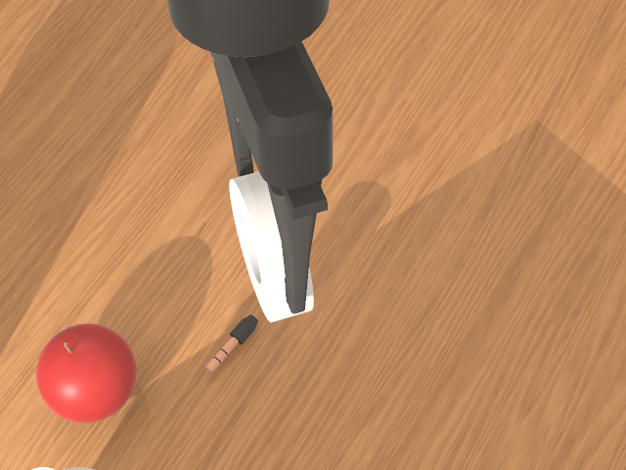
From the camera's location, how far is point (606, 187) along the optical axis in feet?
2.549

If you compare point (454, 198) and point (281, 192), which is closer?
point (281, 192)

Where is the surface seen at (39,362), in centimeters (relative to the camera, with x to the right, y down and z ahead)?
(-18.5, 8.6, 71.4)

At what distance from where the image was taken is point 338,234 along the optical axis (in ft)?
2.610

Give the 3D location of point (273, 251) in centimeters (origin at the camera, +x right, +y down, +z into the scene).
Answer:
(-1.7, 0.7, 45.2)

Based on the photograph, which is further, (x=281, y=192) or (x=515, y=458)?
(x=515, y=458)

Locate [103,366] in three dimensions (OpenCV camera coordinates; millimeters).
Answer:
(-139, 87, 700)

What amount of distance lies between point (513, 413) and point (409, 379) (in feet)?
0.240

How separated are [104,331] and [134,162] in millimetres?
199

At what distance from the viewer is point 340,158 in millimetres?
837

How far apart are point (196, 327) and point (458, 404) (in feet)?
0.657

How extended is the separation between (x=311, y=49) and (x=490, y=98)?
0.544 ft

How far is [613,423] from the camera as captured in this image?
2.213ft

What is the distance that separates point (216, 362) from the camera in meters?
0.742

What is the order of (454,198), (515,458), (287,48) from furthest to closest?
1. (454,198)
2. (515,458)
3. (287,48)

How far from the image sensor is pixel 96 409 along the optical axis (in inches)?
27.72

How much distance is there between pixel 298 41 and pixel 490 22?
569mm

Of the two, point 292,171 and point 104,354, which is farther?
point 104,354

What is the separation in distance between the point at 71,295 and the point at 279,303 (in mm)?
385

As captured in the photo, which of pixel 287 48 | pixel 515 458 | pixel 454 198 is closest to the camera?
pixel 287 48

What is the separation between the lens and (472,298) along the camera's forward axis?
74.4 cm

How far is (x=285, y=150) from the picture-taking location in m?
0.347

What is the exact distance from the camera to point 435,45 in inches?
34.94
